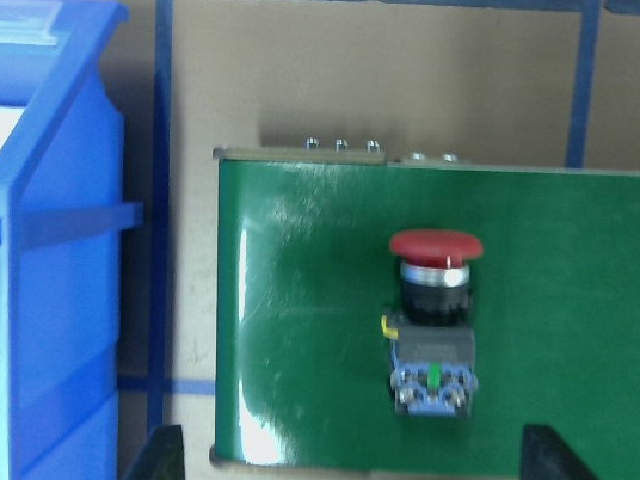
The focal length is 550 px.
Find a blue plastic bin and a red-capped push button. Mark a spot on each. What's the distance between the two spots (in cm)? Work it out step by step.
Blue plastic bin: pixel (53, 210), depth ≈ 22.6 cm
Red-capped push button: pixel (424, 247), depth ≈ 24.7 cm
Offset across the image ≈ 15.6 cm
Depth offset = 24.7 - 22.6 = 2.1 cm
Total distance = sqrt(offset across the image^2 + depth offset^2) = sqrt(15.6^2 + 2.1^2) = 15.7 cm
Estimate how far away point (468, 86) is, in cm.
31.6
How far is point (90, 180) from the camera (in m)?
0.276
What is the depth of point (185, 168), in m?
0.329
